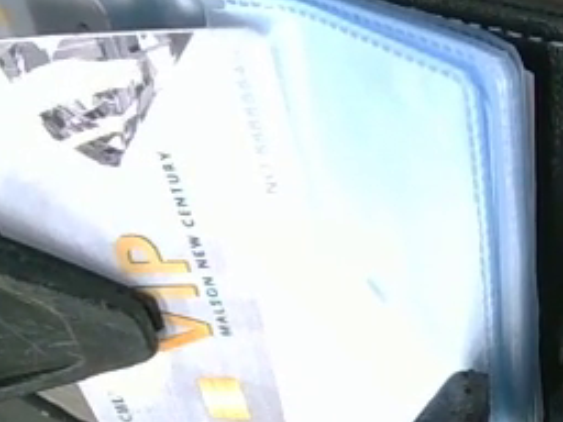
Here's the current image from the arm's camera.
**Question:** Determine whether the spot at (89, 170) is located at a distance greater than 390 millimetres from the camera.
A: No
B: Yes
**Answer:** A: No

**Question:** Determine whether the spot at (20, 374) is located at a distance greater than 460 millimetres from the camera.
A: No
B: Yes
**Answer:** A: No

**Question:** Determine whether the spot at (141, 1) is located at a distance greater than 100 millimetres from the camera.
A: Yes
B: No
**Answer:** A: Yes

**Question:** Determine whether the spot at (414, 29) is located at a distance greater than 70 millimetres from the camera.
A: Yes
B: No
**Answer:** A: Yes

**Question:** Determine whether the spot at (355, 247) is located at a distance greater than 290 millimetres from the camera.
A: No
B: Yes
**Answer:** A: No

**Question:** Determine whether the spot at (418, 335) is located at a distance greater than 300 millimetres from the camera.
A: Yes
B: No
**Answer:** B: No

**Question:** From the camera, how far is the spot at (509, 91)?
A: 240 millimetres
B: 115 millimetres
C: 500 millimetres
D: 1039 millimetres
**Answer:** B: 115 millimetres

